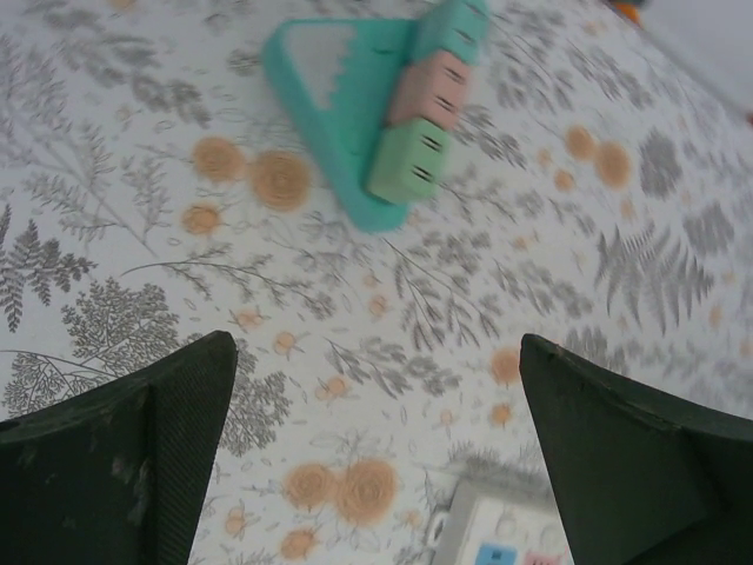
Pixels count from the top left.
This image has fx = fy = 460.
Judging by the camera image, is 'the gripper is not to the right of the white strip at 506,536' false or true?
true
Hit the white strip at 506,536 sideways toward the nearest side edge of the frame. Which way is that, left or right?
right
